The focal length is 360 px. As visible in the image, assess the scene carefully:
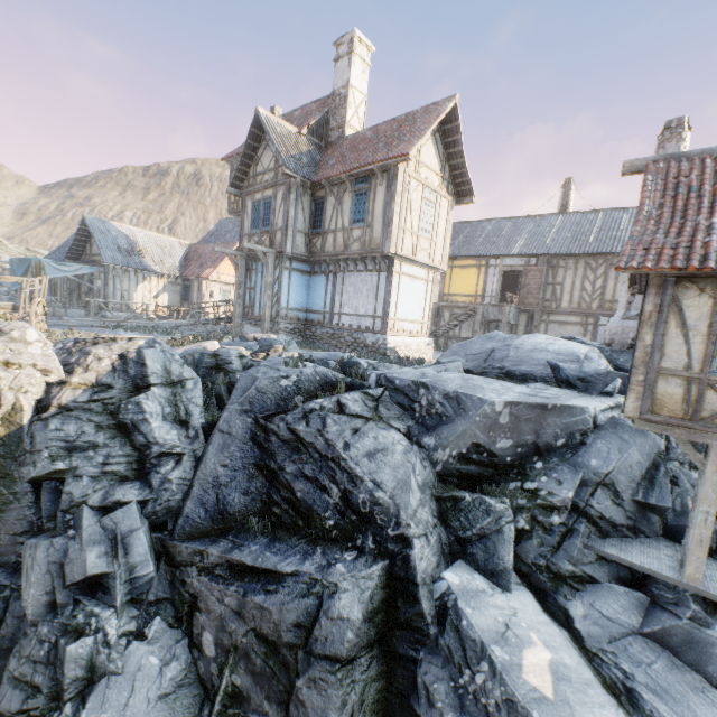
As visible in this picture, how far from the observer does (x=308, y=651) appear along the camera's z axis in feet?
20.0

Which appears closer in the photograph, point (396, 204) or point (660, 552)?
point (660, 552)

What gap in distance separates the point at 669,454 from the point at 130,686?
12451mm

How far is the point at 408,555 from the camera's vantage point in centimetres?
689

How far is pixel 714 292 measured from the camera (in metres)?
6.67

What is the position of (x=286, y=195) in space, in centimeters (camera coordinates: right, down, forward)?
(-303, -683, 1503)

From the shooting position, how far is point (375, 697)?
6.49 m

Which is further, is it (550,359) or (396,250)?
(396,250)

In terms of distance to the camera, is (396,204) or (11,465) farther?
(396,204)

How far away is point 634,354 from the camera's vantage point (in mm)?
7434

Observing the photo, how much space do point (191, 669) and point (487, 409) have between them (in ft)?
25.7

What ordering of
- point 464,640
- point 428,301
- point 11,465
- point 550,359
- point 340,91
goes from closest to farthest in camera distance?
point 464,640 < point 11,465 < point 550,359 < point 428,301 < point 340,91

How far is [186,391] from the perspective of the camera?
29.2ft

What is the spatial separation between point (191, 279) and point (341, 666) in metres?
26.7

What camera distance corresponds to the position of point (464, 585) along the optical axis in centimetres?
702

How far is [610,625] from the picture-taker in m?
7.66

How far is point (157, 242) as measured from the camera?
27.1 m

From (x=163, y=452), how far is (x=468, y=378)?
24.6 feet

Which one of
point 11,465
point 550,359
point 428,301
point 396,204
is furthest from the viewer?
point 428,301

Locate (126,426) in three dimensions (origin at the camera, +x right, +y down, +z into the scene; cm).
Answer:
(-505, 147, 779)

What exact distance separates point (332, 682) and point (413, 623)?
1.69 m

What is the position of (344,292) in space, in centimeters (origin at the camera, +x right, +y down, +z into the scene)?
(-60, -279, 1527)

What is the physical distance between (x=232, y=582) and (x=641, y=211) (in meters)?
11.6
